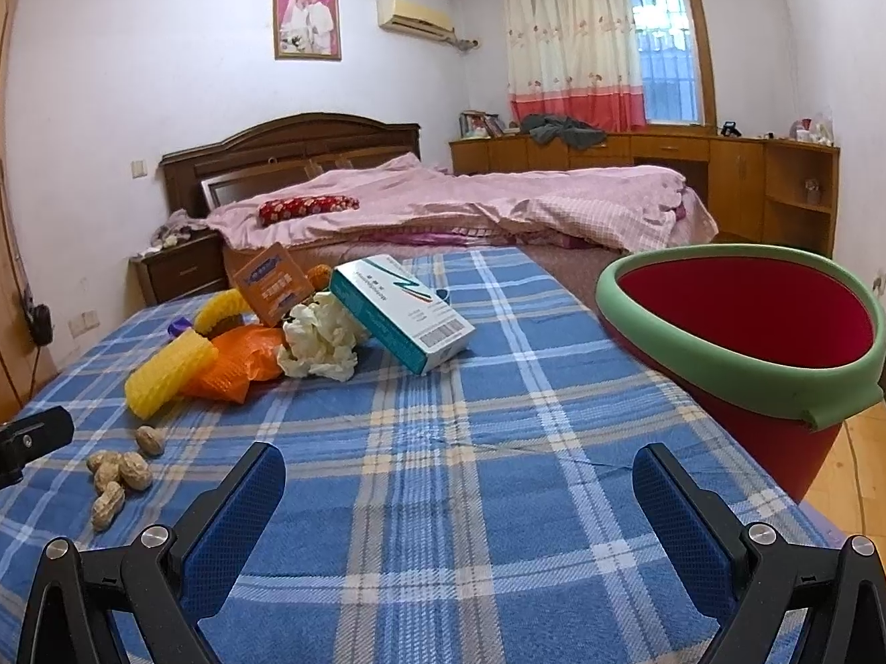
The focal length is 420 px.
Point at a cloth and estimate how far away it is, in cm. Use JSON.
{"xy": [570, 23], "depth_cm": 277.8}
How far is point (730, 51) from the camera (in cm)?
221.2
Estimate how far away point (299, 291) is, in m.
0.285
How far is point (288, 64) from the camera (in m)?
2.114
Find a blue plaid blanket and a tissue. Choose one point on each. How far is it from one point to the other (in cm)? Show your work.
Blue plaid blanket: pixel (458, 565), depth ≈ 12.4 cm
Tissue: pixel (324, 335), depth ≈ 25.4 cm
Gap across the image ≈ 11.4 cm
Depth gap = 25.4 - 12.4 = 13.0 cm
Distance = √(gap across the image² + depth gap²) = √(11.4² + 13.0²) = 17.3 cm
